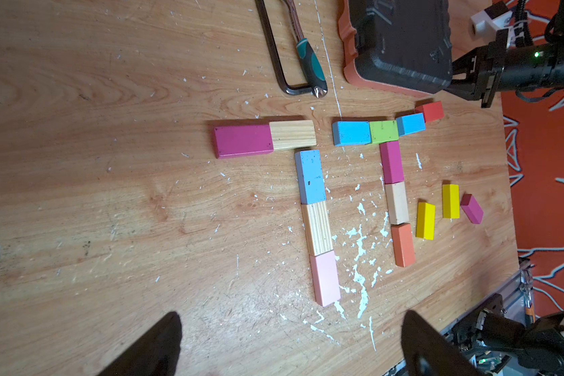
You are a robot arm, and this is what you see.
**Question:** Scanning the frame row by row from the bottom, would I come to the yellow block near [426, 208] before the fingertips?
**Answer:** No.

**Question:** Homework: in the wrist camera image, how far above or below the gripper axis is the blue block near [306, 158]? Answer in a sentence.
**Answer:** Aligning the fingers with the blue block near [306, 158], as seen in the wrist camera, takes a vertical move of 0.002 metres up.

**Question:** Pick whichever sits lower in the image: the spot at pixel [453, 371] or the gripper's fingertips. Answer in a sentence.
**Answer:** In the image, the spot at pixel [453, 371] appears lower than the gripper's fingertips.

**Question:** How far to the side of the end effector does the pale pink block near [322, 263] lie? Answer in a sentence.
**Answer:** Lining my fingers up with the pale pink block near [322, 263] takes a sideways move of 0.039 metres right.

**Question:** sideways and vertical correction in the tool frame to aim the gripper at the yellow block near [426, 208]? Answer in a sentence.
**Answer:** To center the yellow block near [426, 208] on the tool axis, the gripper moves 0.228 metres right and 0.104 metres down.

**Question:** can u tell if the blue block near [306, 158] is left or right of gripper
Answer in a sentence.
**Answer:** Relative to the end effector, the blue block near [306, 158] falls on the right.

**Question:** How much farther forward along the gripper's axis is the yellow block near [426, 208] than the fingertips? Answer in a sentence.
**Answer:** The forward offset of the yellow block near [426, 208] from the gripper's fingertips along the gripper's axis is 0.269 metres.

